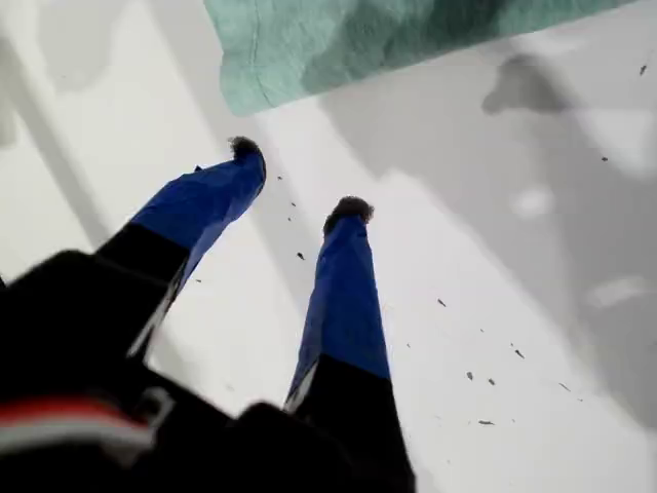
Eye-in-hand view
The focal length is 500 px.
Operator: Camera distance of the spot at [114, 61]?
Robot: About 25.0 centimetres
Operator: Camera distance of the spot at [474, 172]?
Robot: About 17.0 centimetres
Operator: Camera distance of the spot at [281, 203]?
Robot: About 22.9 centimetres
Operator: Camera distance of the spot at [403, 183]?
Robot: About 18.6 centimetres
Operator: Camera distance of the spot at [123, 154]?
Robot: About 28.1 centimetres
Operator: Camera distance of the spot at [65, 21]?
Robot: About 25.9 centimetres
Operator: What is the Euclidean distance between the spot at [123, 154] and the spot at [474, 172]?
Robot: About 19.8 centimetres
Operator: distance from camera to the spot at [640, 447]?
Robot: About 18.1 centimetres
